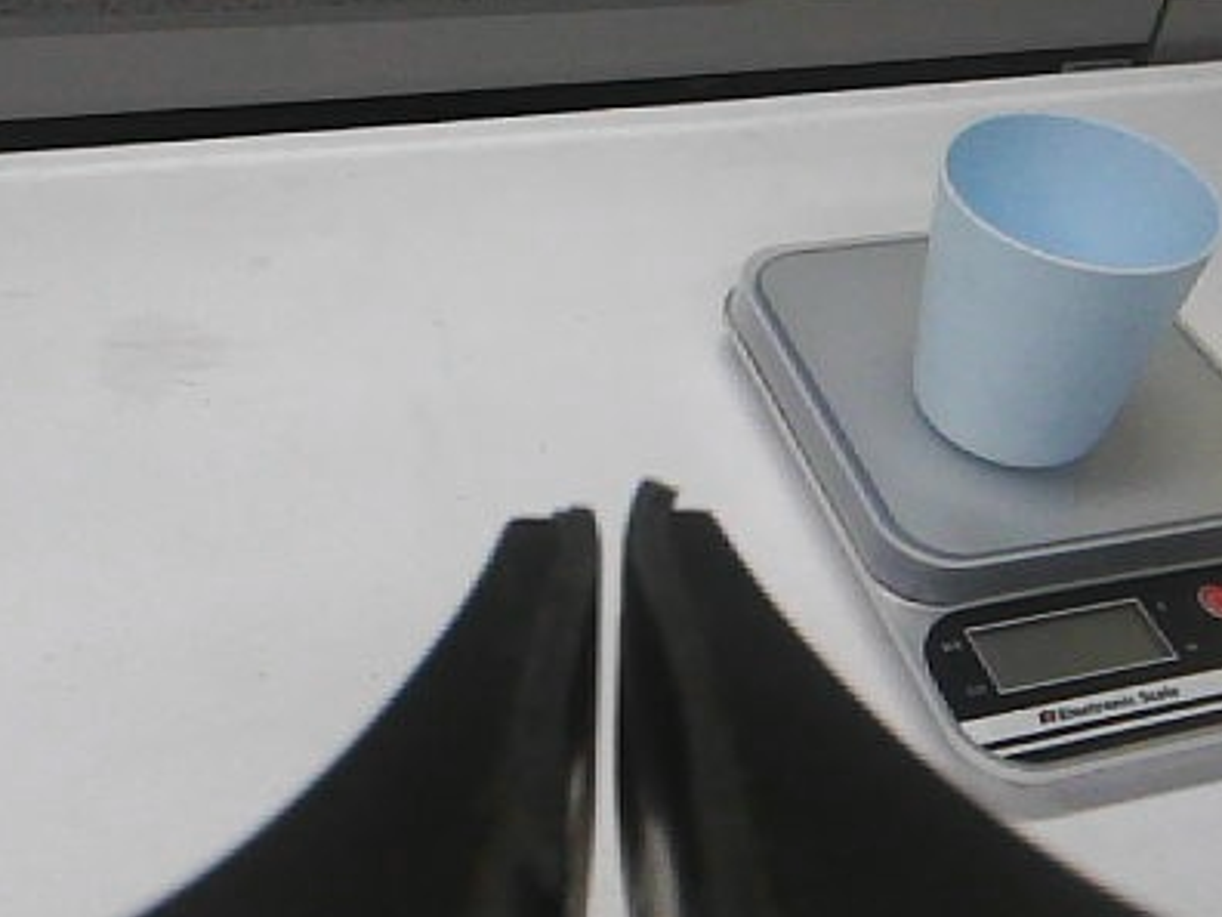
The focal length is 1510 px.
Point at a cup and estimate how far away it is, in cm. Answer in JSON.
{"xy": [1075, 230], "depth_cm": 44.8}
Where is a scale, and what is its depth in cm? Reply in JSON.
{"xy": [1121, 606], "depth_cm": 42.2}
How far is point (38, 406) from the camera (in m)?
0.480
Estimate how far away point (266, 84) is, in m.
0.612
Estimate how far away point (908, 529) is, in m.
0.418
